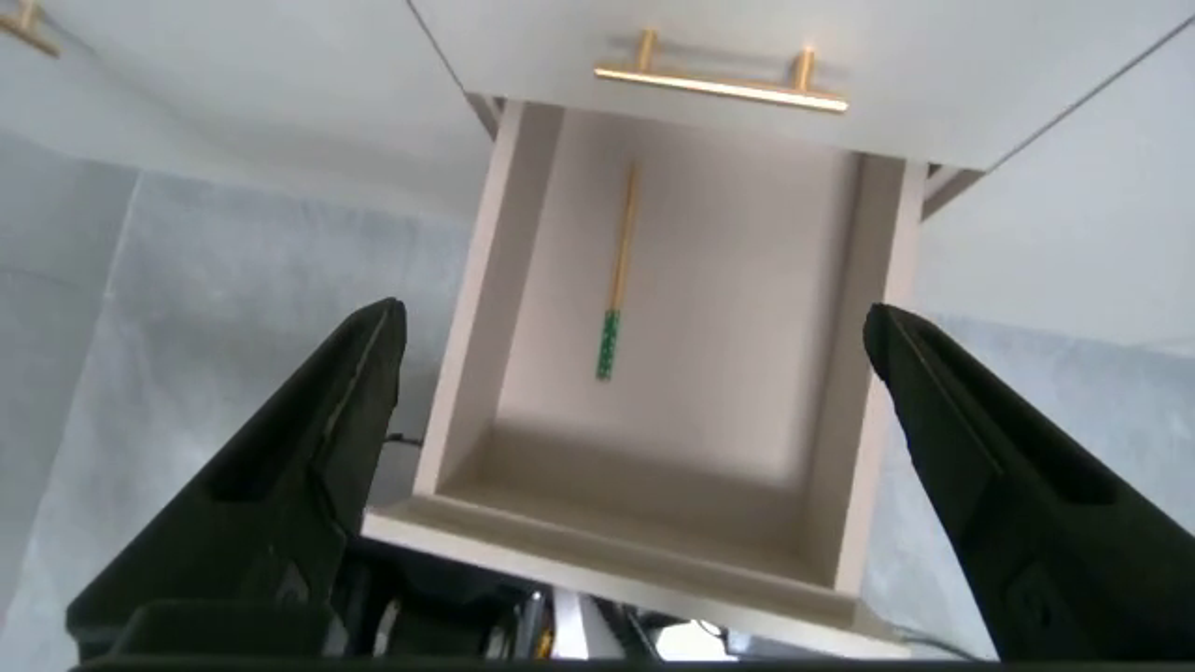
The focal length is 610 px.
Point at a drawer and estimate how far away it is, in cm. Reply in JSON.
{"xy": [956, 75], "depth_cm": 33.0}
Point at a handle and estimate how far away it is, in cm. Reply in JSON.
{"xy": [760, 92], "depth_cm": 36.7}
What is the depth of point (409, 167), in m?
0.672
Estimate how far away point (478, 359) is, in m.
0.559
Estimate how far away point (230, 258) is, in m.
1.096
